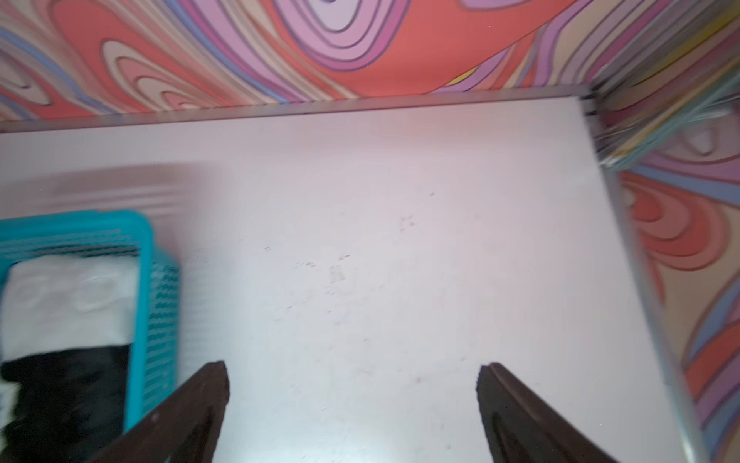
tcp to the basket located at (143, 240) along the approach axis, how far
I need it in centimeters. Roughly is fine. Say it as you would aloud. Eighteen centimetres
how far in front of the tool tip is the pillowcase located at (68, 313), along the approach
I need it in centimeters. Roughly is fine. Say it as you would aloud. Fourteen centimetres
What side-to-side motion aligns the claw with the basket located at (143, 240), in centimeters? Roughly is fine. Say it as you would aloud. Left by twenty-four centimetres
Tell me which way, left or right, the TCP should go for the pillowcase located at (68, 313). Left
